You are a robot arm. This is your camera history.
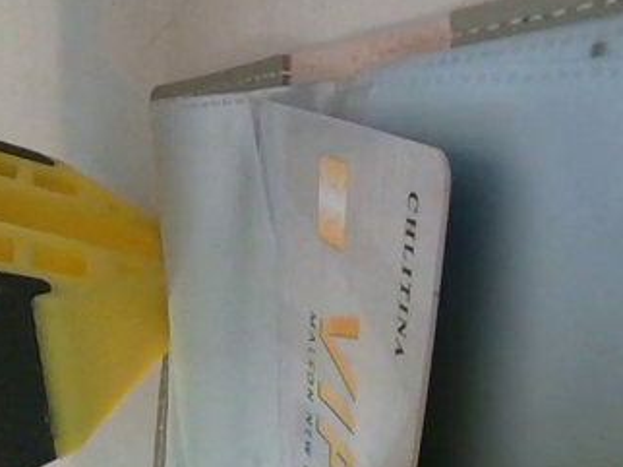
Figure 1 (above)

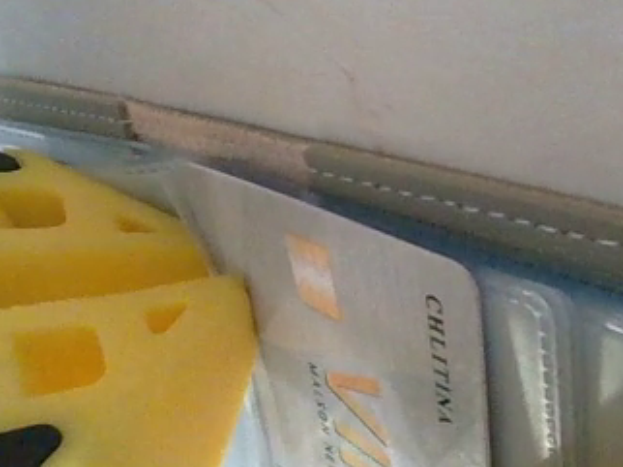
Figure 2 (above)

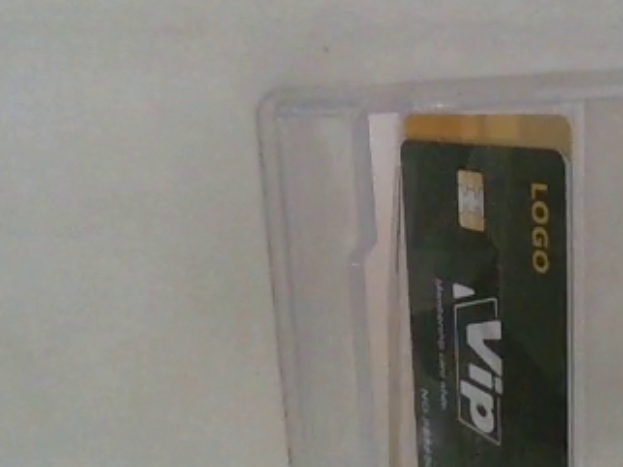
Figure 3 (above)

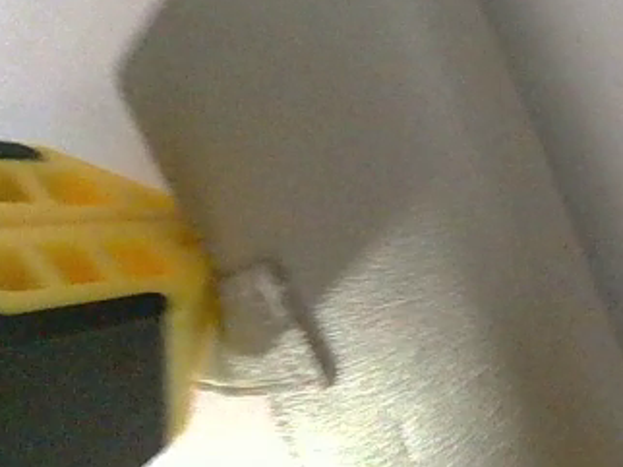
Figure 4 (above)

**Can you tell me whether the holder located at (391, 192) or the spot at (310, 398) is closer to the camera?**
holder located at (391, 192)

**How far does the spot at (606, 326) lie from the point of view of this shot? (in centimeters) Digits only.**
9.8

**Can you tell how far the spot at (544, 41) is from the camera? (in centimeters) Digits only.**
10.1

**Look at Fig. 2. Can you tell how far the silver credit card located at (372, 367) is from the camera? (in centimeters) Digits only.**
10.1

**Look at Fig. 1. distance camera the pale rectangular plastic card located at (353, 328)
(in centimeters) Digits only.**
9.8

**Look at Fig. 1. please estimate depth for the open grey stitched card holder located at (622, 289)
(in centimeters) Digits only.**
6.8

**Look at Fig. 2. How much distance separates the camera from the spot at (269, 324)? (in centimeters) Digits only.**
11.6

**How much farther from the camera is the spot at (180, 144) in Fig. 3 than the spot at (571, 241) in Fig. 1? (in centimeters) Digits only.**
9.6

